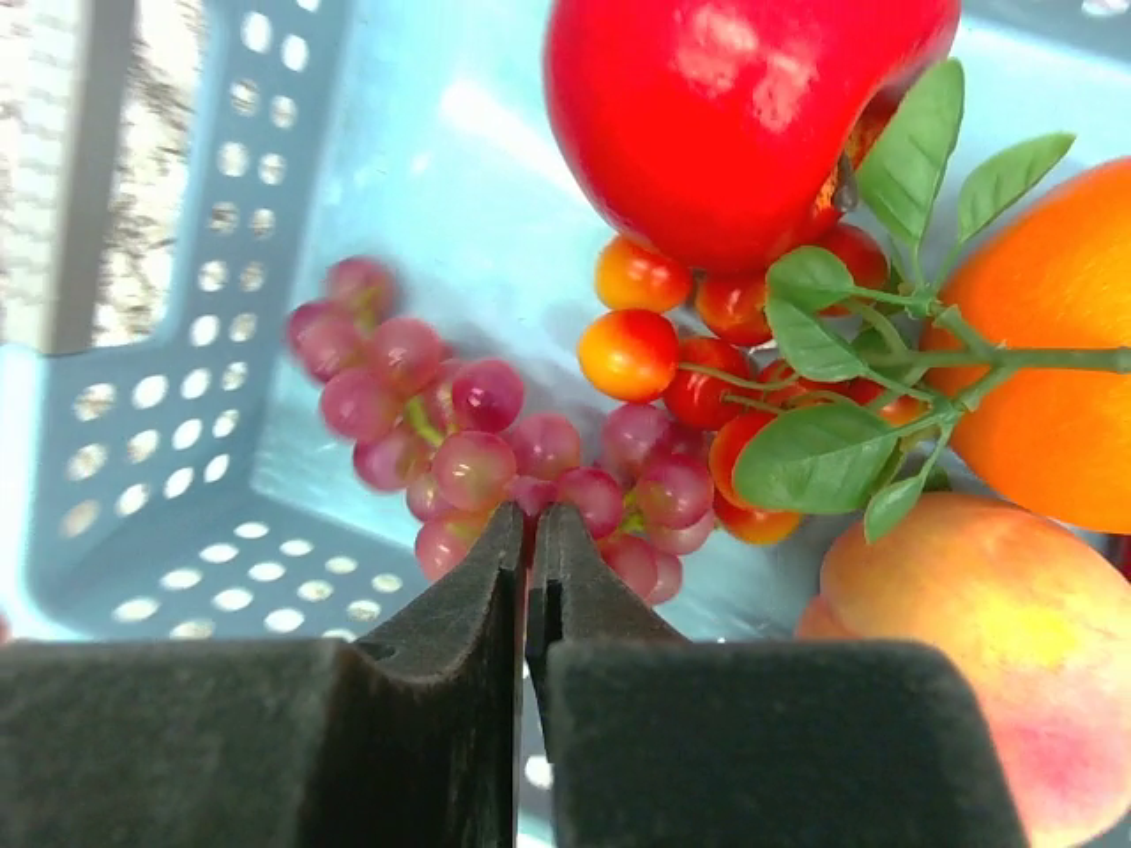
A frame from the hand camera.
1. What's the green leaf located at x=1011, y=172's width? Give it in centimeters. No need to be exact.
About 1 cm.
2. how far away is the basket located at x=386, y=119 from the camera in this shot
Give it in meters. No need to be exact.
About 0.20 m.
